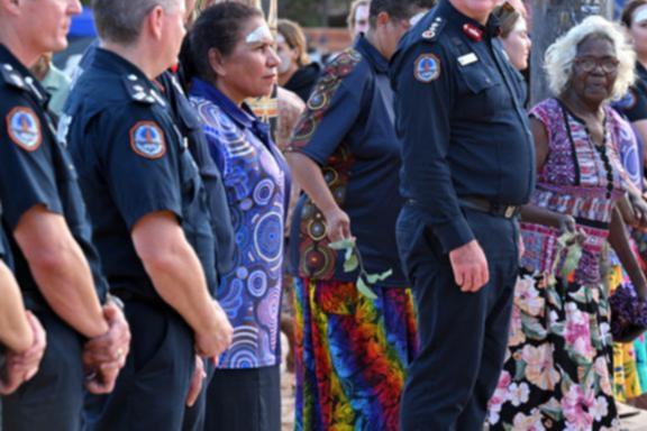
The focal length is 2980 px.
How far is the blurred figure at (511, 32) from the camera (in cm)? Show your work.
Edge pixels: (506, 1), (521, 73)
Physical size ≈ 33.2 cm
Apparent size = √((521 − 506)² + (73 − 1)²) = 74 px
Distance from the camera = focal length × physical size ÷ apparent size = 2980 × 33.2 ÷ 74 = 1337.0 cm
